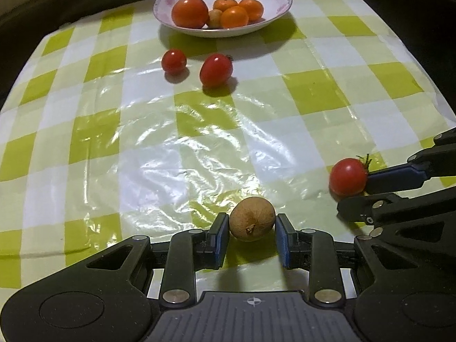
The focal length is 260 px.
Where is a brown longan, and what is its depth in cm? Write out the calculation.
Pixel: (252, 219)
Edges: (241, 201), (262, 237)
Span in pixels = sqrt((262 - 241)^2 + (237 - 201)^2) = 42 px
True span: about 2.4 cm
Depth = focal length * true span / span in pixels = 260 * 2.4 / 42 = 14.9 cm
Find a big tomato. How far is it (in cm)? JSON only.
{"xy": [190, 11], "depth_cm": 24.3}
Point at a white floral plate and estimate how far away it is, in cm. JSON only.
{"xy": [275, 1], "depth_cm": 30.5}
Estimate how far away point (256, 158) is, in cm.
20.5
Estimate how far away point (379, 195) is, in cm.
14.1
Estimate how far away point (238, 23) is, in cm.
26.1
